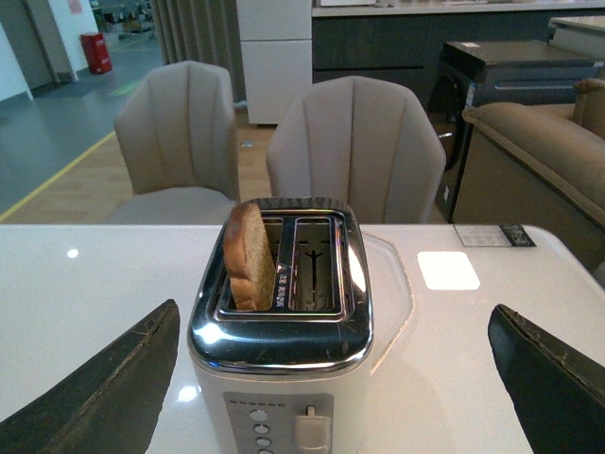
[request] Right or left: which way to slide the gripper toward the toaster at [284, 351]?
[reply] Left
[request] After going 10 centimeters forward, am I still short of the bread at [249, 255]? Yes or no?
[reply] Yes
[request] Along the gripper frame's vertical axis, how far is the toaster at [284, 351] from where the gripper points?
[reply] Down by 0.145 meters
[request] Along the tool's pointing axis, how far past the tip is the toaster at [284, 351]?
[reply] About 0.119 meters
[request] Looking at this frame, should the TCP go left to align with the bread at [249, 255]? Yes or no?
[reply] Yes
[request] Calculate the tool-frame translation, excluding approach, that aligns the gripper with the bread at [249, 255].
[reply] Left by 0.055 meters and down by 0.113 meters
